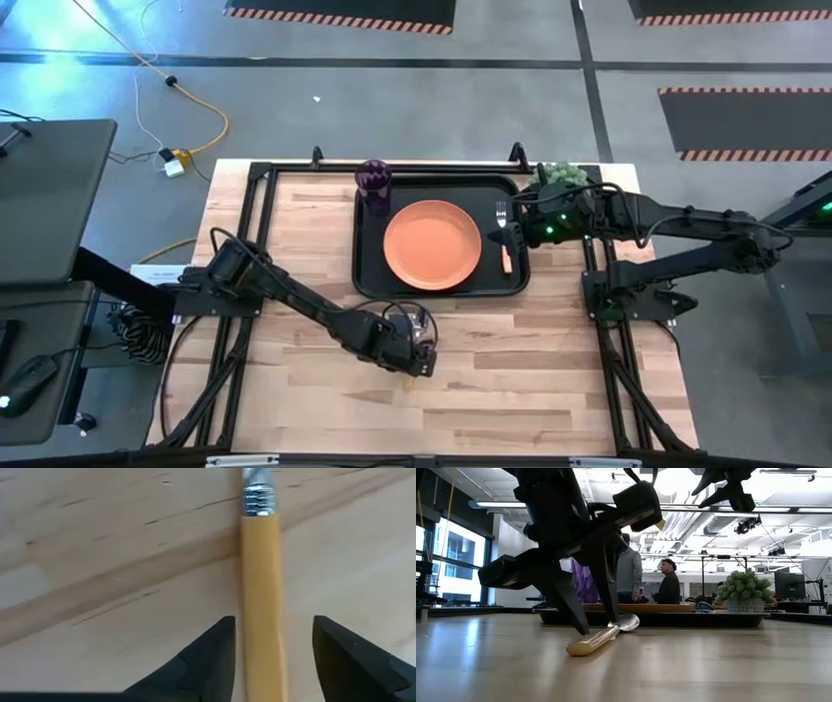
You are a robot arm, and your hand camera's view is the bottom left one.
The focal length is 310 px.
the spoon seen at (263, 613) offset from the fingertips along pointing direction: 0.4in
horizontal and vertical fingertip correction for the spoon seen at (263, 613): left: 0.2in and up: 0.1in
